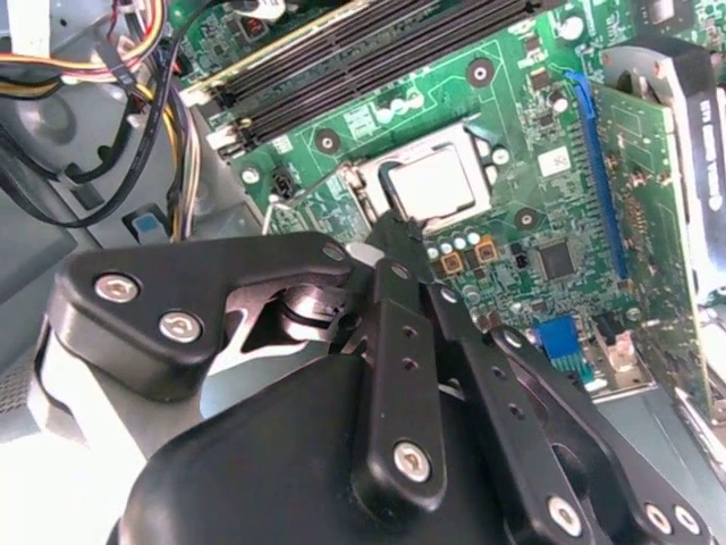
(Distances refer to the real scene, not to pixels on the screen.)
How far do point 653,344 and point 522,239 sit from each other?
86 mm

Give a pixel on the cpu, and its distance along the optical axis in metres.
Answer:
(437,183), 0.219 metres

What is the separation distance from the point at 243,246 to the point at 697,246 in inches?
5.96

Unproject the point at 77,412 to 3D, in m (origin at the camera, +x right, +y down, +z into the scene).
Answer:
(-0.046, 0.023, 0.072)

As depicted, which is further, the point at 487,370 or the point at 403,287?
the point at 403,287

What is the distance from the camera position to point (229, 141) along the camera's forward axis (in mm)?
207

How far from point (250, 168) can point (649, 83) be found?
0.173 m

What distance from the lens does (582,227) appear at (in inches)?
9.08

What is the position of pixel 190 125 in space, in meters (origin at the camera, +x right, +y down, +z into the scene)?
(-0.083, -0.070, 0.216)

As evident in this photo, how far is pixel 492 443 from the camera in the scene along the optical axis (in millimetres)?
77

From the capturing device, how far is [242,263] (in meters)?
0.094

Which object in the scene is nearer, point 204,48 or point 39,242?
point 204,48

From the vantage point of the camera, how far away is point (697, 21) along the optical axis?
179mm

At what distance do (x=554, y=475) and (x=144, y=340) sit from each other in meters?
0.069

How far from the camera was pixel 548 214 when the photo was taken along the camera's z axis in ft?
0.750

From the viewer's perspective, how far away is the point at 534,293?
0.253 metres

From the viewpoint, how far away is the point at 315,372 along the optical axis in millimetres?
81

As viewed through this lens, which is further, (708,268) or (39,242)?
(39,242)
